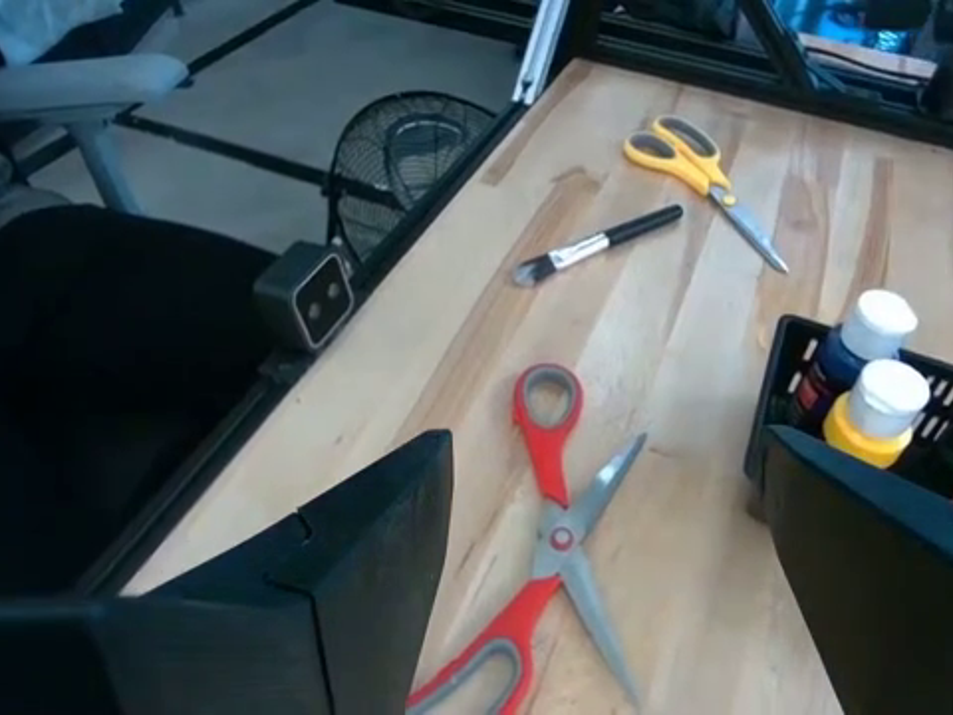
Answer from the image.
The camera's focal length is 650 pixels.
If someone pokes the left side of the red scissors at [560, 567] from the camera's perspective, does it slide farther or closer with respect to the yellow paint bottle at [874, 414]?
Closer.
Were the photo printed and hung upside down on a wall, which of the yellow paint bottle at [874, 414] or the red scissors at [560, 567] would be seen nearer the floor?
The yellow paint bottle.
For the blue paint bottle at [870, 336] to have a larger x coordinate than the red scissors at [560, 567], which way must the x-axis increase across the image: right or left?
Right.
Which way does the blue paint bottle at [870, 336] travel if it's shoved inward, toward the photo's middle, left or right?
Left.
